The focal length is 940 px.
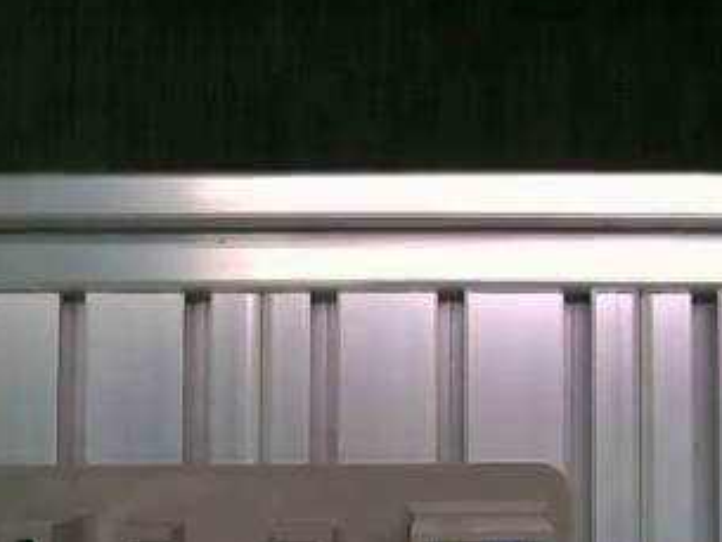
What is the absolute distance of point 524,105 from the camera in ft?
3.606

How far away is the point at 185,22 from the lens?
1.148 m

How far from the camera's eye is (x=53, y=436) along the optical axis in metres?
0.295

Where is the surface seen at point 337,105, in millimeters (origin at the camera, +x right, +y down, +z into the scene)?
(-26, -191, 1121)

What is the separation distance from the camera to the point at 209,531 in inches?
10.95

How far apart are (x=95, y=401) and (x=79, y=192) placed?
0.065m

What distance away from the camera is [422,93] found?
1.112 metres

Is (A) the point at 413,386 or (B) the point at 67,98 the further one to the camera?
(B) the point at 67,98

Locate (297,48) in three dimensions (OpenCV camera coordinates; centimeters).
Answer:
(-7.2, -25.8, 113.2)

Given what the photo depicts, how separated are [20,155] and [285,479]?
96.8 centimetres

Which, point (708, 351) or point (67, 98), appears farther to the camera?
point (67, 98)

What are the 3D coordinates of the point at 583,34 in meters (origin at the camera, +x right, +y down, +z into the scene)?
(0.260, -0.275, 1.102)

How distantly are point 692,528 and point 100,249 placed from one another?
204 millimetres

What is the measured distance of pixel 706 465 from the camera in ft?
0.919

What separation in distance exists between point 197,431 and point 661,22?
960 mm

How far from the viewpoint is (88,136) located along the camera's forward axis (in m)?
1.145

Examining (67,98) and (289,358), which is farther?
(67,98)

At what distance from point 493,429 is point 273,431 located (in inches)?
2.68

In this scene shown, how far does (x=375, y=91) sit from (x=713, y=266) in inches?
33.97

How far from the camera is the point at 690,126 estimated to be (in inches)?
42.44

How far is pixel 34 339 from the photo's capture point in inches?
11.81
